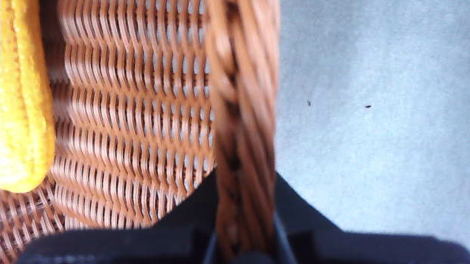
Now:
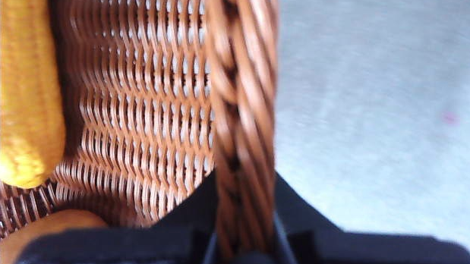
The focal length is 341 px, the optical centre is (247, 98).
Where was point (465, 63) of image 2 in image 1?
hidden
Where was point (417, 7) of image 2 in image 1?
hidden
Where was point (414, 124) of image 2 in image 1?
hidden
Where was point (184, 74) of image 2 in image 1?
moved
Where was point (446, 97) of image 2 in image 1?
hidden
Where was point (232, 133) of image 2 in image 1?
moved
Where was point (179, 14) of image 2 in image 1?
moved
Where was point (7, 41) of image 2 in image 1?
out of view
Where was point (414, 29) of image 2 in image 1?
hidden
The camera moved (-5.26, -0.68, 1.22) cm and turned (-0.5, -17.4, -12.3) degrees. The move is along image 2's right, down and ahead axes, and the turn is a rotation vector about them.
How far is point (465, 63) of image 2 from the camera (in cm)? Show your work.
In image 1: hidden, so can't triangulate
Estimated depth ≈ 26.8 cm
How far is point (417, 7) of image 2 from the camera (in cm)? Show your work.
In image 1: hidden, so can't triangulate
Estimated depth ≈ 27.2 cm
